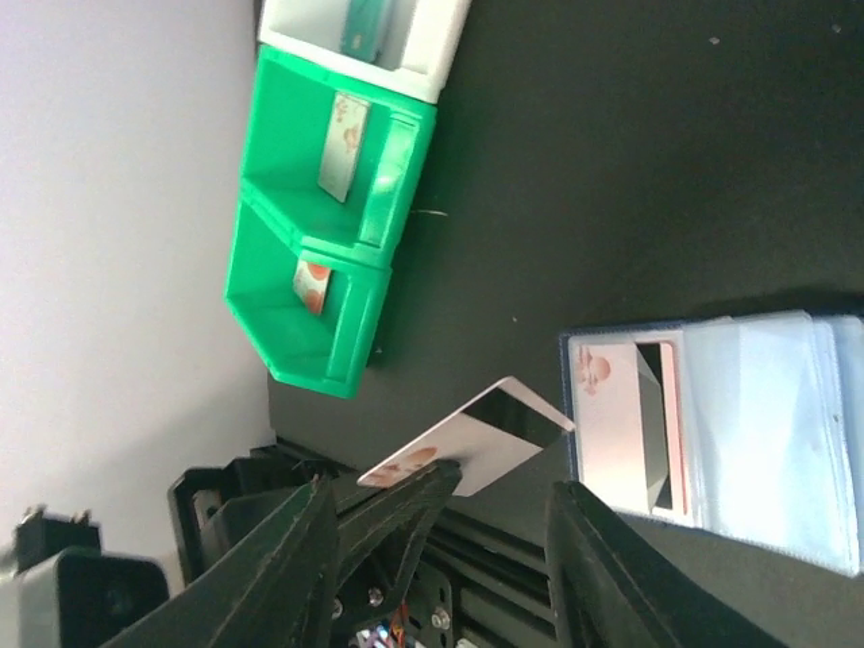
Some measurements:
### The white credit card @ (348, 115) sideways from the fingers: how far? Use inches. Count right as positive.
-3.1

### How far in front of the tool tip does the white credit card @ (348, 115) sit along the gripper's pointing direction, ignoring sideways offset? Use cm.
42.7

